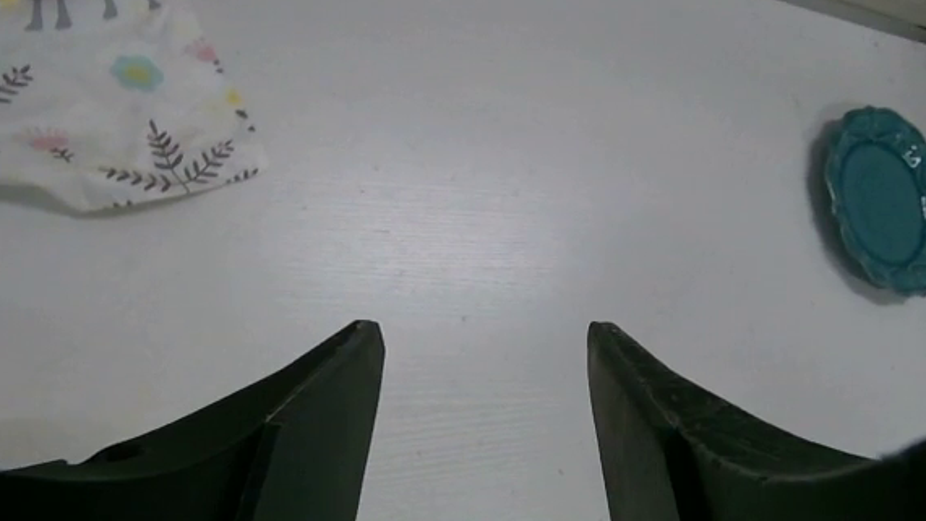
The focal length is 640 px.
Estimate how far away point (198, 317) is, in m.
0.367
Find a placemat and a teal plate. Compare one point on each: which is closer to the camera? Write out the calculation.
Placemat: pixel (96, 78), depth ≈ 36.6 cm
Teal plate: pixel (889, 202), depth ≈ 67.1 cm
Comparison: 36.6 < 67.1
Closer to the camera: placemat
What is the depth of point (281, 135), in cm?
40.7
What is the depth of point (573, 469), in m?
0.455
